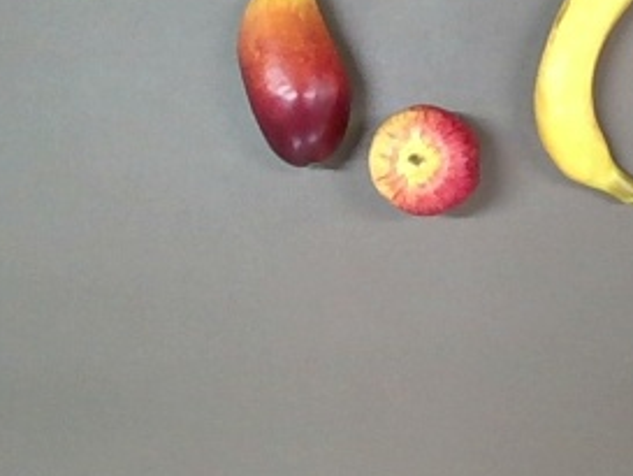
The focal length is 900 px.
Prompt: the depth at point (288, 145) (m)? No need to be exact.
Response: 0.61 m

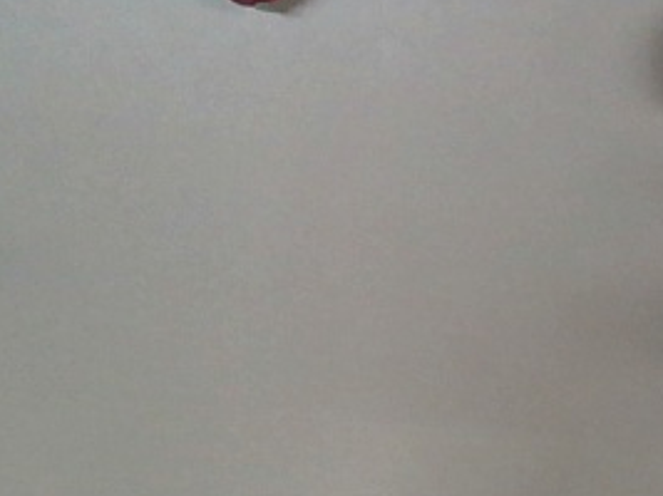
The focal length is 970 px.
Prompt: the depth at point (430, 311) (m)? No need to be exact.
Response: 0.64 m

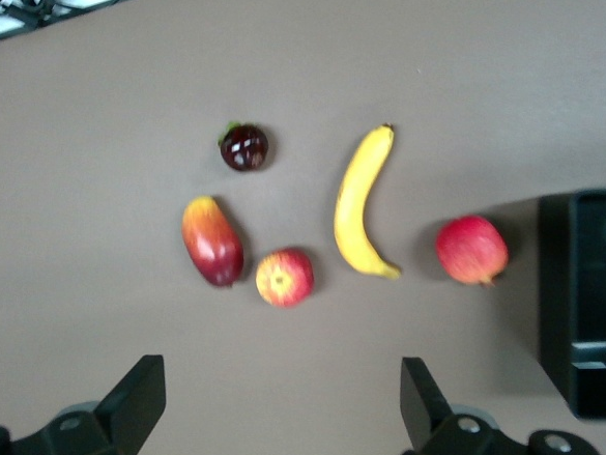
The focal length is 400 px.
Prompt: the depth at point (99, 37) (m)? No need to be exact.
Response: 0.55 m

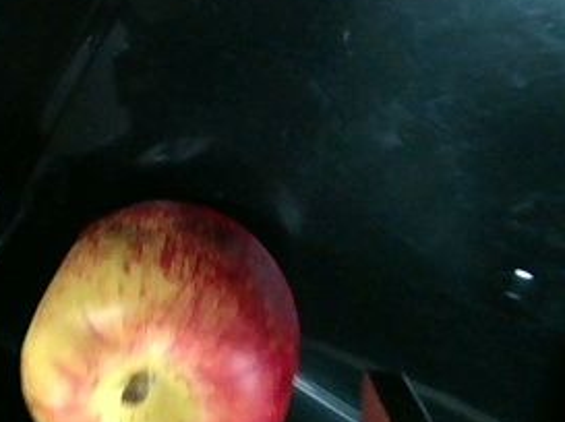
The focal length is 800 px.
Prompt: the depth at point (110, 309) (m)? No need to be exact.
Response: 0.19 m

